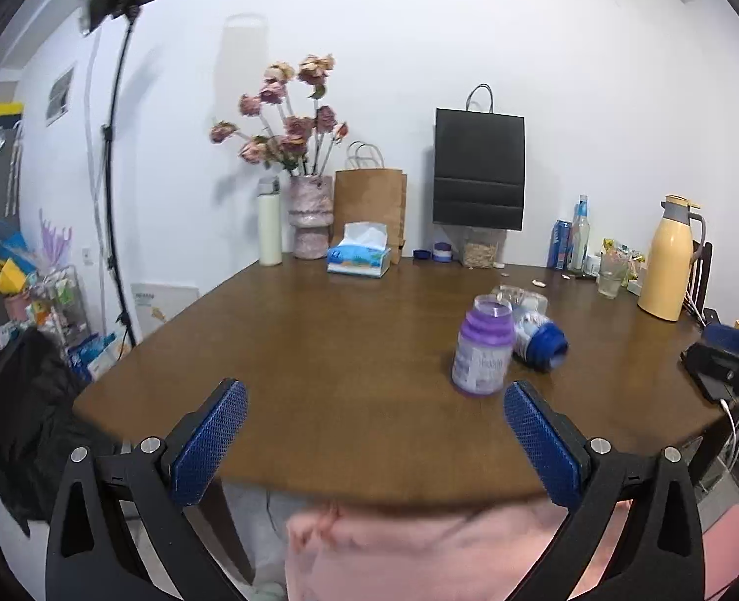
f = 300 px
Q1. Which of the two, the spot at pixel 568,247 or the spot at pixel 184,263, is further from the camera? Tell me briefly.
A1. I think the spot at pixel 184,263.

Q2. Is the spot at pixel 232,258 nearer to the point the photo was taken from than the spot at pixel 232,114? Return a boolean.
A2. False

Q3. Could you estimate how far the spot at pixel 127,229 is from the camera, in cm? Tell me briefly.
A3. The spot at pixel 127,229 sits about 97.7 cm away.

